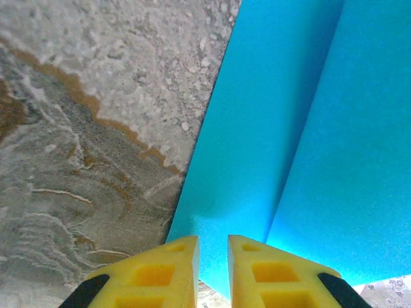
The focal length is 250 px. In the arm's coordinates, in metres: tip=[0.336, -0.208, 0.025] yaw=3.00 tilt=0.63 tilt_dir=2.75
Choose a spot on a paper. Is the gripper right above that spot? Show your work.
Paper: pixel (289, 128)
Going straight down, the gripper lands at: (197, 230)
Gap right in the picture ≈ 0.045 m
Gap up in the picture ≈ 0.033 m
Picture right, in the arm's axes = (cos(yaw), sin(yaw)) = (cos(3.00), sin(3.00)) = (-0.990, 0.141)
Picture up, in the arm's axes = (-sin(yaw), cos(yaw)) = (-0.141, -0.990)
Move = gap right · picture right + gap up · picture up = 0.045 · (-0.990, 0.141) + 0.033 · (-0.141, -0.990) = (-0.049, -0.026) m
Goal = tip + move = (0.336, -0.208) + (-0.049, -0.026) = (0.287, -0.234) m
Length of the move = √((-0.049)² + (-0.026)²) = 0.055 m
Lined up (within 0.02 m)? 0.055 ≥ 0.02, so no
